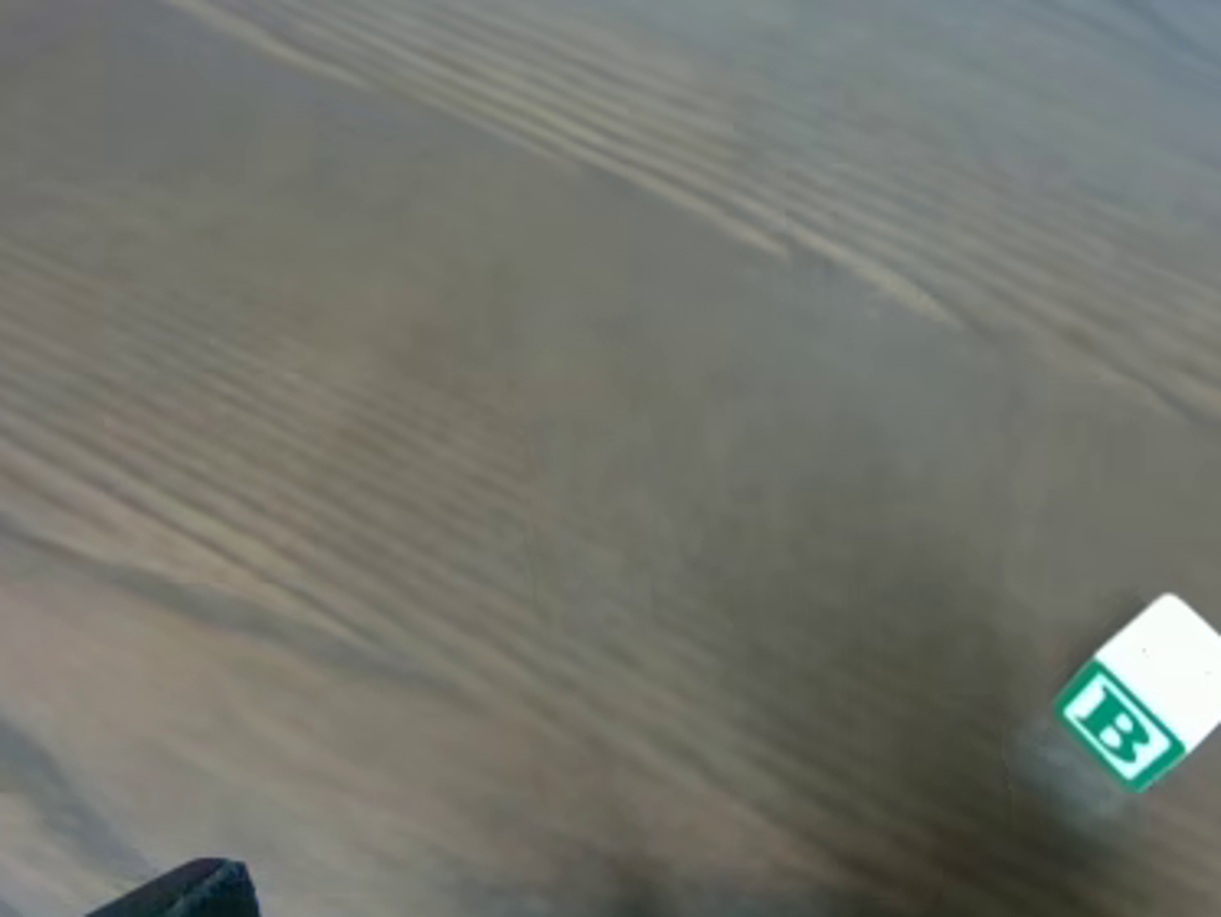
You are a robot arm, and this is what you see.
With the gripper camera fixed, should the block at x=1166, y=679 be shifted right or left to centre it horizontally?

left

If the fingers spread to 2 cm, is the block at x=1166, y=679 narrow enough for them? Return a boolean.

false

